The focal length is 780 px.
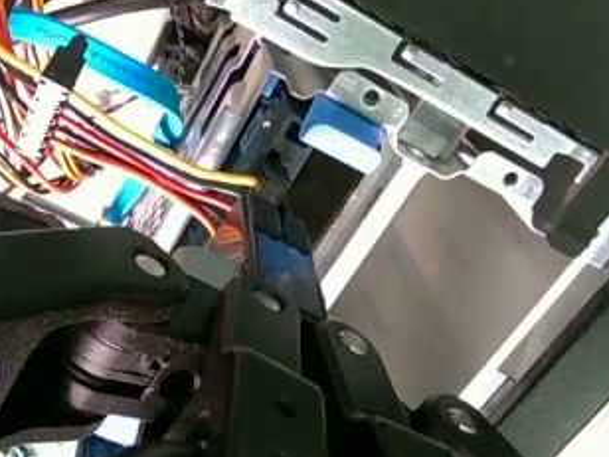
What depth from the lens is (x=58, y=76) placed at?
0.487 ft

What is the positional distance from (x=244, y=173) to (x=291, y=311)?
1.87 inches

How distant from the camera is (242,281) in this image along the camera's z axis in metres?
0.129

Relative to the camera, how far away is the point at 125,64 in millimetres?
202

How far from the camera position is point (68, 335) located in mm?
104

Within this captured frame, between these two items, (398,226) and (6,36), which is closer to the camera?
(6,36)

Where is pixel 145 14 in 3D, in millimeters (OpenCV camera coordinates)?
(-61, -81, 300)

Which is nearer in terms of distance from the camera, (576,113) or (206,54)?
(576,113)

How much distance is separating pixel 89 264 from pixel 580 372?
12.2cm

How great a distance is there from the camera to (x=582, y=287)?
0.582ft

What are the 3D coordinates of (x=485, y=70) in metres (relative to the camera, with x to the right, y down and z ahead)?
(0.032, -0.028, 0.149)

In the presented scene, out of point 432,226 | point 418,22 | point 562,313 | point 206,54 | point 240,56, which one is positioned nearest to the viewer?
point 418,22

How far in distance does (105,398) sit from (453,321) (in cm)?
16.1

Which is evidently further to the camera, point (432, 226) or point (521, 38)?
point (432, 226)

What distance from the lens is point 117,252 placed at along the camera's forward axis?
0.109m

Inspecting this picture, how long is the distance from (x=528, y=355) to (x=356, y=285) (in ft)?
0.513

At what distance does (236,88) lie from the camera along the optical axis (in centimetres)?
19.3

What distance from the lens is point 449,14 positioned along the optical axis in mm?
144

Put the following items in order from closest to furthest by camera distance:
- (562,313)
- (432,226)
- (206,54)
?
1. (562,313)
2. (206,54)
3. (432,226)

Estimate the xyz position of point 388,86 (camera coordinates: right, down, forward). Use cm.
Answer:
(1.6, -2.8, 16.4)

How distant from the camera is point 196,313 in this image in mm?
120

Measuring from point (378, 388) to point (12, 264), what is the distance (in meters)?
0.058

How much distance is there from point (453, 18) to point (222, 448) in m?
0.094
